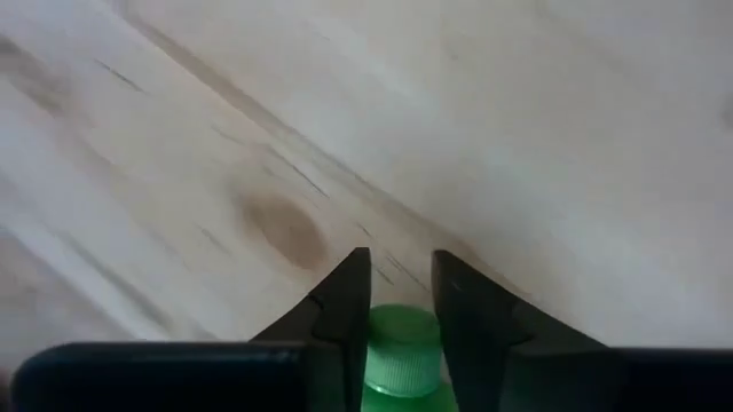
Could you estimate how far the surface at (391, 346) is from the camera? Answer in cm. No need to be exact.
10
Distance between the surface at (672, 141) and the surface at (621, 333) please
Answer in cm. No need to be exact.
7
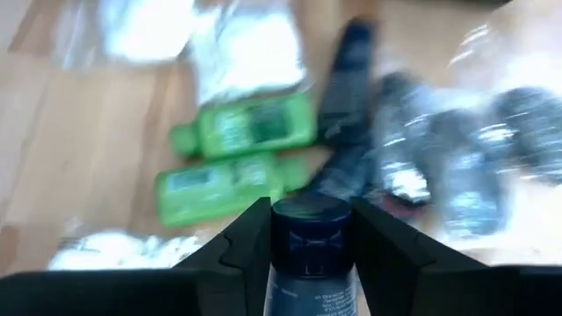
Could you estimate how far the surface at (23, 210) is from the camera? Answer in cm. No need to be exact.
19
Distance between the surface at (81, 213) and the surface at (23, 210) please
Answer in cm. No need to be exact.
4
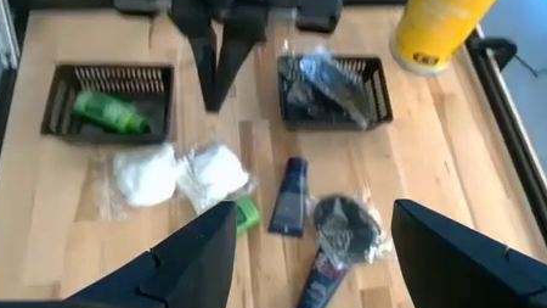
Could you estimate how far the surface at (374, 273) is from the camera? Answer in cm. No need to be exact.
50
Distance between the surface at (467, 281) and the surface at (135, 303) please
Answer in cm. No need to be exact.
6
